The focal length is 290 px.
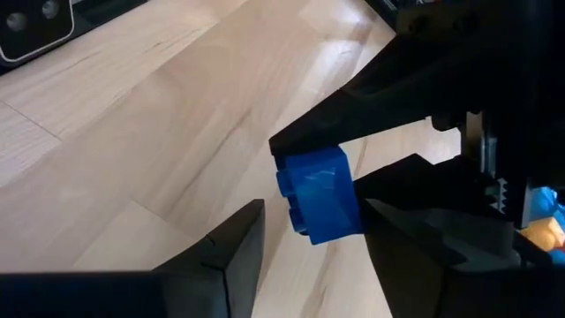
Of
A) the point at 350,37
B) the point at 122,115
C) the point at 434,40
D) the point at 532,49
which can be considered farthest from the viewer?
the point at 350,37

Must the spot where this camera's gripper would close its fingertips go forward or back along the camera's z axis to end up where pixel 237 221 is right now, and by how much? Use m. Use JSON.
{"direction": "back", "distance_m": 0.026}

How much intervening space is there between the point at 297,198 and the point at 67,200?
0.123 meters

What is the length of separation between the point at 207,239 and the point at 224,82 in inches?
7.21

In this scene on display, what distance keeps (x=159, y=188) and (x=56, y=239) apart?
53 mm

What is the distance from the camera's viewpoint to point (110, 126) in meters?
0.169

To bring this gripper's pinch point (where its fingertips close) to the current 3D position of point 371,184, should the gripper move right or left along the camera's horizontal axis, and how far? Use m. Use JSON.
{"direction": "right", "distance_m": 0.030}

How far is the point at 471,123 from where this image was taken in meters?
0.114

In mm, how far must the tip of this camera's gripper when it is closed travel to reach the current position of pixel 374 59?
65

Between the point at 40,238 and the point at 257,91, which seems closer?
the point at 40,238

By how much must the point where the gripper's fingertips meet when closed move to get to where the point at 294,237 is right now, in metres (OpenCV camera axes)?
(-0.003, 0.037, 0.100)

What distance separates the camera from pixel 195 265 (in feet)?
0.193

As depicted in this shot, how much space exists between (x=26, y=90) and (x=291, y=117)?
0.180 meters

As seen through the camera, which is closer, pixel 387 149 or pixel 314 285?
pixel 314 285

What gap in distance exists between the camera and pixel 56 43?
0.545ft

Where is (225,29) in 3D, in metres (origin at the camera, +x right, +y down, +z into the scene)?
(-0.053, -0.119, 0.259)

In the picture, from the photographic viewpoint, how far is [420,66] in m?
0.099

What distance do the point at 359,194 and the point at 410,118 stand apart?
0.146 feet

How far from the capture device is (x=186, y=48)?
22.5 cm

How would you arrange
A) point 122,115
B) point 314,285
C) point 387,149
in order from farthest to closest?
point 387,149
point 314,285
point 122,115

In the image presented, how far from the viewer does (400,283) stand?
7.4 cm

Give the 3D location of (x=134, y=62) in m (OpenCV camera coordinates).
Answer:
(-0.103, -0.067, 0.195)

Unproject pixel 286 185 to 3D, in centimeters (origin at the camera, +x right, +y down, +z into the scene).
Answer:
(0.1, 0.8, 9.5)

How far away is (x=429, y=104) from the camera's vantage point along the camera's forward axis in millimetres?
91

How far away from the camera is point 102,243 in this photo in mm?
144

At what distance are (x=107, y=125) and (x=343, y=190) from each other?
5.79 inches

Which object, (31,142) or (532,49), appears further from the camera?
(31,142)
